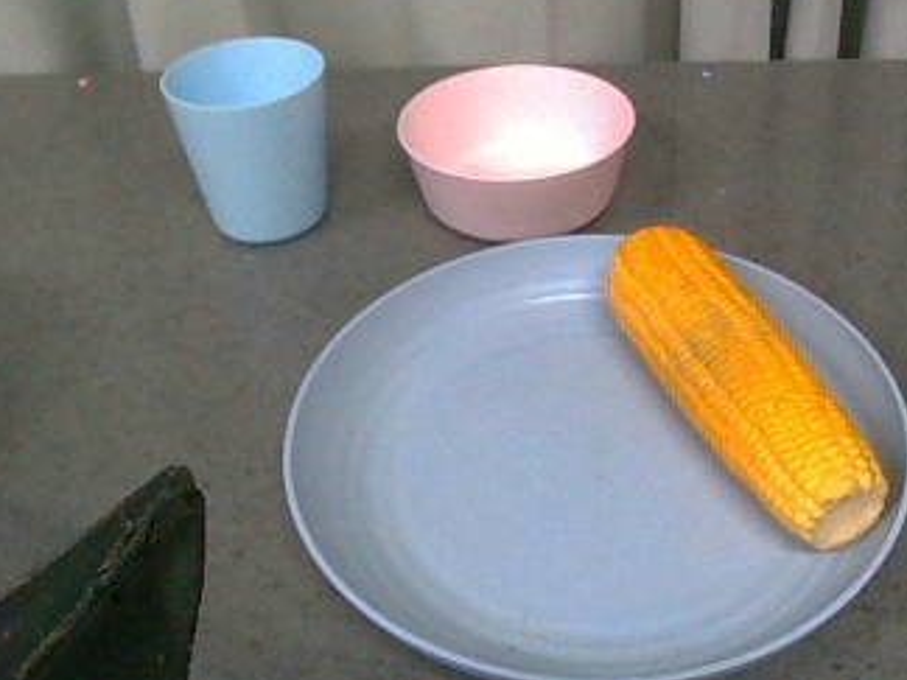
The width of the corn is 0.047 meters.
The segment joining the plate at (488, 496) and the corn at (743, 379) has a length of 0.102 meters.
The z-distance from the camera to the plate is 0.406 meters.
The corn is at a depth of 0.397 meters.
